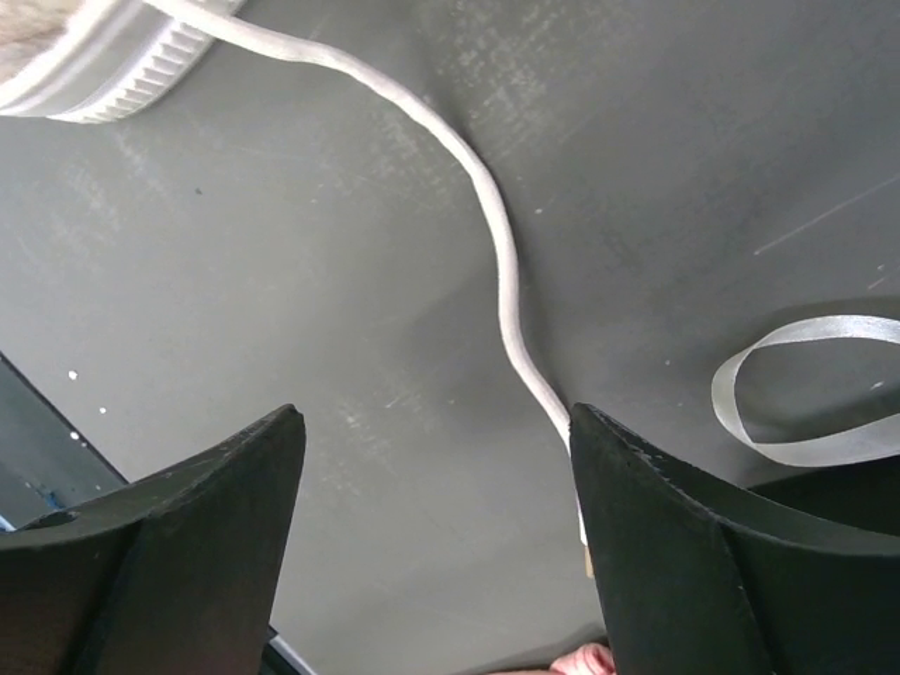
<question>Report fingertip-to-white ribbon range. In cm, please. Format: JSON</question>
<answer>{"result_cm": 11.8}</answer>
